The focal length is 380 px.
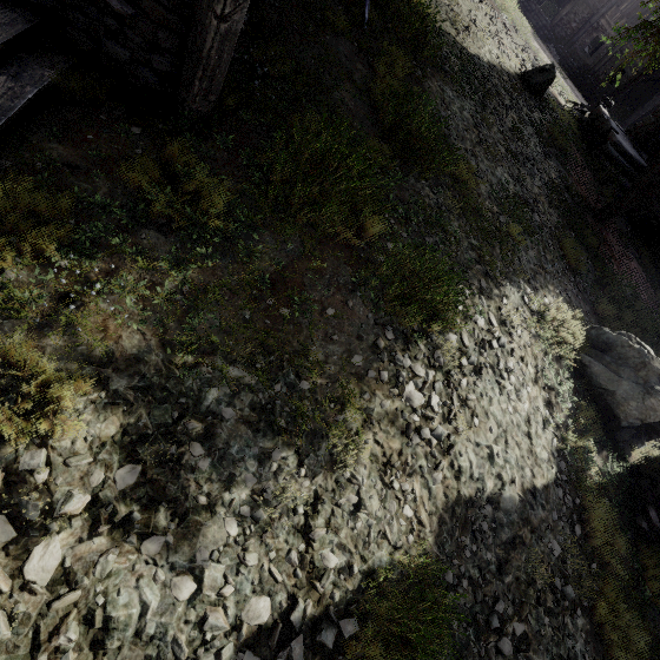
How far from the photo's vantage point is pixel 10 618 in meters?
2.44

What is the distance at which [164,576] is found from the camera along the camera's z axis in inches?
116

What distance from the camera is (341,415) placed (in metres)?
4.21

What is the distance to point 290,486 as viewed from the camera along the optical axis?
377cm

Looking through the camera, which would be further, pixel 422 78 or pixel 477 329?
pixel 422 78

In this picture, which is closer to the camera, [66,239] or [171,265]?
[66,239]

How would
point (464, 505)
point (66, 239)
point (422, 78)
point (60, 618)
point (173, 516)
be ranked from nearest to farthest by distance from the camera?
point (60, 618), point (173, 516), point (66, 239), point (464, 505), point (422, 78)

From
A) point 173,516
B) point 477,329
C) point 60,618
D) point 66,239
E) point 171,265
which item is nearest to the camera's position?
point 60,618

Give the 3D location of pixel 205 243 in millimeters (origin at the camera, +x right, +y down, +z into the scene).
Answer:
(-1450, -1010, 4294)

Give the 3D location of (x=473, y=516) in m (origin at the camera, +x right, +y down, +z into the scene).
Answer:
(1.73, 2.27, 4.76)

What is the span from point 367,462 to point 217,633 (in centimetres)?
201

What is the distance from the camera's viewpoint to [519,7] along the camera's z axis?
2141 cm

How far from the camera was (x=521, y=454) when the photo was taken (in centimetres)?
561

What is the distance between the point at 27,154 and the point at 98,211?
0.88 metres

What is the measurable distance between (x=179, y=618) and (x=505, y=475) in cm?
420

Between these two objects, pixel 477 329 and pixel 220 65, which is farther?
pixel 477 329

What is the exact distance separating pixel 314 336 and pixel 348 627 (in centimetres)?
279

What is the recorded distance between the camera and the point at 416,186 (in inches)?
267

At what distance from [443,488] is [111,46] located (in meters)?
6.50

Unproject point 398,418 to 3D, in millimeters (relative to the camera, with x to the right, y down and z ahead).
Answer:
(824, 1067, 4635)

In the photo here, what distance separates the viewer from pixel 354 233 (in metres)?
5.09

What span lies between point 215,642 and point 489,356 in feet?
16.3

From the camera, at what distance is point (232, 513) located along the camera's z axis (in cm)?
342
